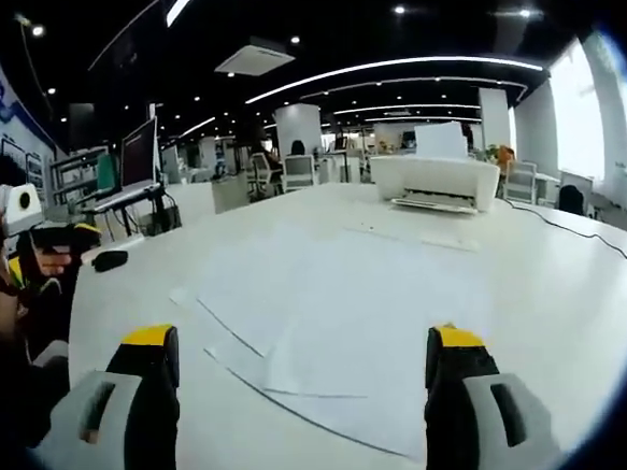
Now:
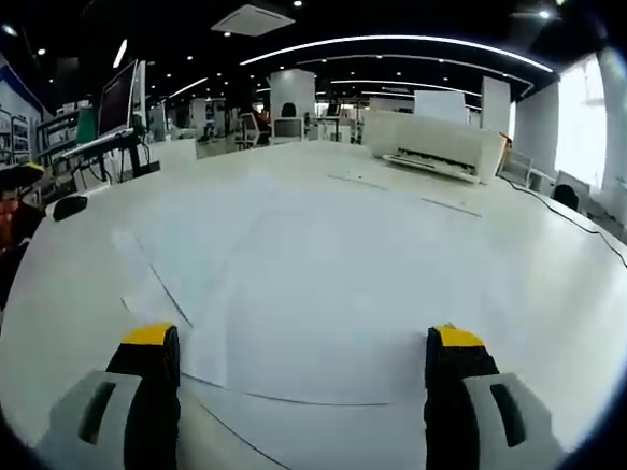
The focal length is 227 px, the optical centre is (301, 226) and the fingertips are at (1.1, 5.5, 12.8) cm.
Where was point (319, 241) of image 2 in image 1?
[346, 292]
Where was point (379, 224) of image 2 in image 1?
[390, 273]
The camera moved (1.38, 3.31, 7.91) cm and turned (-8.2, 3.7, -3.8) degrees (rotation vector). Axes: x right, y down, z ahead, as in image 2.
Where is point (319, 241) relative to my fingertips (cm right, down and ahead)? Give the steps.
Match in image 1: (346, 292)
Lens distortion: too large to triangulate
Estimated depth ≈ 21.3 cm
Right of the camera = (x - centre x) · depth / focal length = (319 - 301) · 21.3 / 227 = 1.7 cm
Down from the camera = (y - centre y) · depth / focal length = (241 - 226) · 21.3 / 227 = 1.4 cm
Offset = (right, down, depth) - fingertips = (1.7, 1.4, 21.3) - (1.1, 5.5, 12.8) = (0.6, -4.1, 8.5) cm
Between the fingers? no
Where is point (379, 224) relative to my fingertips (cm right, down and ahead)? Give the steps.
Match in image 1: (390, 273)
Lens distortion: too large to triangulate
Estimated depth ≈ 24.5 cm
Right of the camera ≈ 8.7 cm
Down from the camera ≈ -0.3 cm
Offset = (right, down, depth) - fingertips = (8.7, -0.3, 24.5) - (1.1, 5.5, 12.8) = (7.6, -5.8, 11.7) cm
Between the fingers? no
